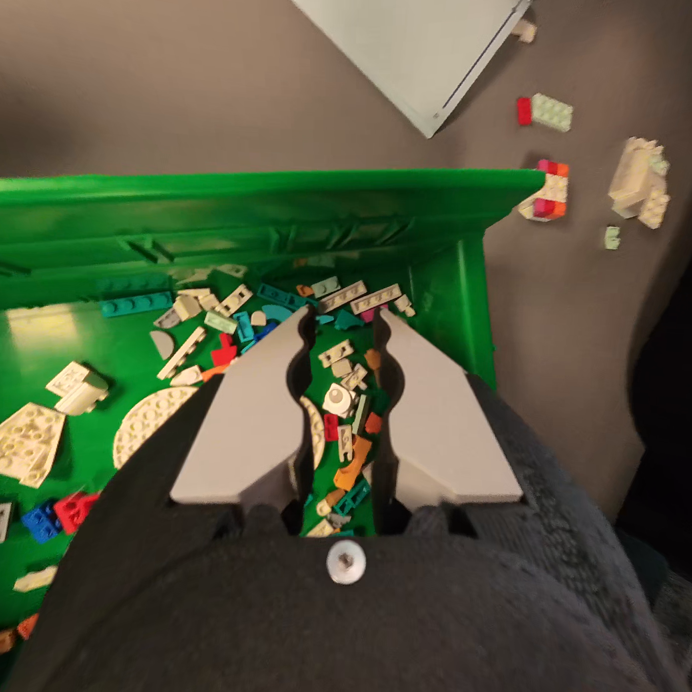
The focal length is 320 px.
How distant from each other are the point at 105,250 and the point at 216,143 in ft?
0.35

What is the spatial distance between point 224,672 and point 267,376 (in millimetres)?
62

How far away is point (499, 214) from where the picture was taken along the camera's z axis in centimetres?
13.3

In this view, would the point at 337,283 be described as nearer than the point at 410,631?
No

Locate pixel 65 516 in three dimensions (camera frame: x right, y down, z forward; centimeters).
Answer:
(-13.5, 8.2, 15.8)

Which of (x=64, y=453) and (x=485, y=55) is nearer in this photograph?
(x=64, y=453)

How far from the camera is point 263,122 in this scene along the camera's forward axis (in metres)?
0.18

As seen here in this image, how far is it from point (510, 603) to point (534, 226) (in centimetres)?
24.9

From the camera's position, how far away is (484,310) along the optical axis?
0.542 feet

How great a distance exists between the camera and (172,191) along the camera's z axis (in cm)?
8.0

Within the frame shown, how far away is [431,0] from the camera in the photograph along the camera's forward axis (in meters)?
0.19

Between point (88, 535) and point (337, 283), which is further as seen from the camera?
point (337, 283)

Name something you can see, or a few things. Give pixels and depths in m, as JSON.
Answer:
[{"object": "green bin", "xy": [256, 204], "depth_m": 0.092}]

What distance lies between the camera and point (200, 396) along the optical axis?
0.09 m

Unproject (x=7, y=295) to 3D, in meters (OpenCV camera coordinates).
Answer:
(-0.139, -0.021, 0.133)

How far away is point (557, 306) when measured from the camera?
24.0 cm

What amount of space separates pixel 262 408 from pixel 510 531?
59mm

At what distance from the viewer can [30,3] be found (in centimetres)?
15.1
